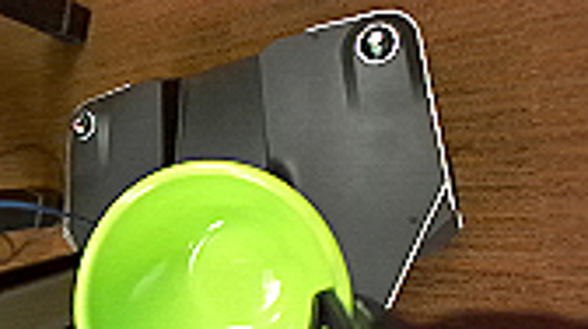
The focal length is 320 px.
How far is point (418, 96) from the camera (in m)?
0.402
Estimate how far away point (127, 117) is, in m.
0.576
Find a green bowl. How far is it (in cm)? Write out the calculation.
Pixel: (211, 253)
Edge pixels: (85, 245), (337, 245)
Size in the image = 337 - 85 = 252 px
Actual size: about 12.1 cm
Depth = focal length * actual size / size in the image = 320 * 12.1 / 252 = 15.4 cm
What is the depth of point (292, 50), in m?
0.468
